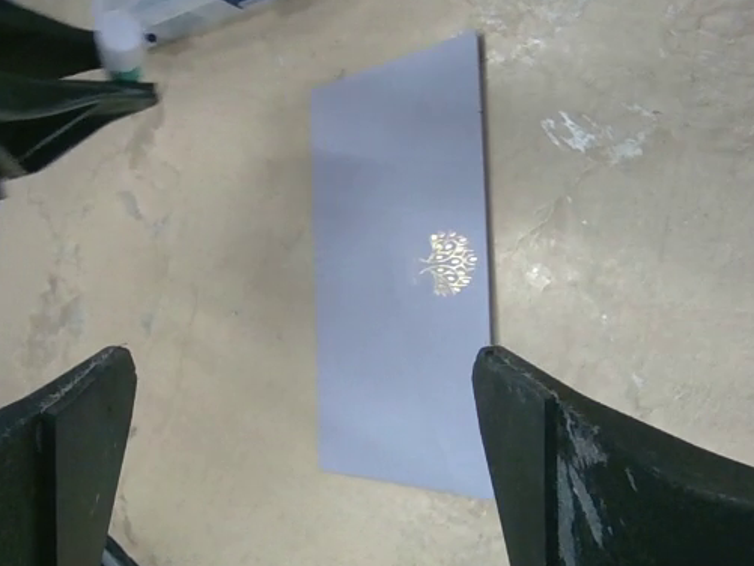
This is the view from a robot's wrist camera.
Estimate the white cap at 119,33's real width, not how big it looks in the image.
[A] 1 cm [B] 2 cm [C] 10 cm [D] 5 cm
B

